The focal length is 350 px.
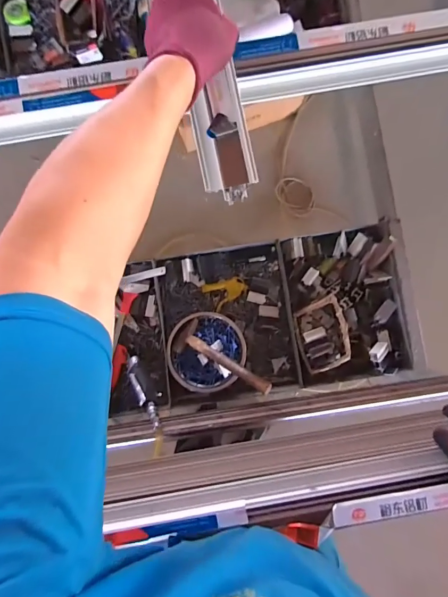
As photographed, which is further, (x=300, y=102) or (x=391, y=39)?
(x=300, y=102)

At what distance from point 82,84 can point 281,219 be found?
3.675ft

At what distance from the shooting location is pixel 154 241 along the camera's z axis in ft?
4.77

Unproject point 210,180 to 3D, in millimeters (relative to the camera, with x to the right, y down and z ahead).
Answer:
(-18, -157, 466)

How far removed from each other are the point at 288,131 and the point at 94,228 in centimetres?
148.2

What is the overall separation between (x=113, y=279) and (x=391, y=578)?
1.841 ft

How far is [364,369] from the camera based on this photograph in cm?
94.9

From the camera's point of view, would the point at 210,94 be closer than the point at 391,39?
Yes

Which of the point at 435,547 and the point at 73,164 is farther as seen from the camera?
the point at 435,547

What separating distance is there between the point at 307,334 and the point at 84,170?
0.79m

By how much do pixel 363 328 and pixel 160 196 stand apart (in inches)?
36.10

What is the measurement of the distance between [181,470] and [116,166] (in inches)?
19.17

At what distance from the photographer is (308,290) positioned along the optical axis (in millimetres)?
961

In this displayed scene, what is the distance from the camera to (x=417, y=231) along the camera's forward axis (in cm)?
119.4

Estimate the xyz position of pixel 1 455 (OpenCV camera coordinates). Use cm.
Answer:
(-11.1, 7.8, 17.7)

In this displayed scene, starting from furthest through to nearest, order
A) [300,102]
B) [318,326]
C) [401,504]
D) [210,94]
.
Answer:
[300,102], [318,326], [401,504], [210,94]

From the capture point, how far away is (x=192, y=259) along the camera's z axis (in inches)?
38.22

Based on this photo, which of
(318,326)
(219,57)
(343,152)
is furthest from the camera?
(343,152)

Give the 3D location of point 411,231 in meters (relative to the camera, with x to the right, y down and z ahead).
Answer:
(0.644, -0.231, 1.211)

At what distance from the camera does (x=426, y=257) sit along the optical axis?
3.895 feet

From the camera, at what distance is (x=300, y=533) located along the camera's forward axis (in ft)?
1.46

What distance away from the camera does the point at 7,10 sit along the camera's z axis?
977mm

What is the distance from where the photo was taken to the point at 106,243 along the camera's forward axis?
10.44 inches
